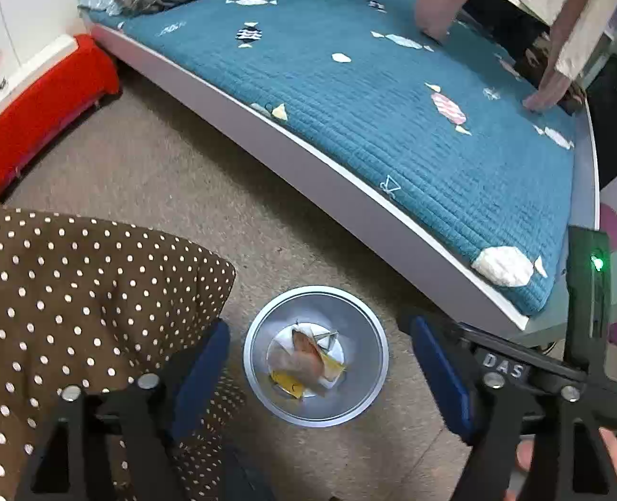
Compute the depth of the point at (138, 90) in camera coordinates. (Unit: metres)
1.053 metres
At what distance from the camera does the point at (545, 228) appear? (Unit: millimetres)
400 millimetres
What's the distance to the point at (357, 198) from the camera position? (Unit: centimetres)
46.4 centimetres
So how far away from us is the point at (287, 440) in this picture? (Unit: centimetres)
63.4 centimetres
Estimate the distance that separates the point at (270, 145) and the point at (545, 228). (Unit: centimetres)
54.2 centimetres
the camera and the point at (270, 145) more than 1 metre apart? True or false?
False
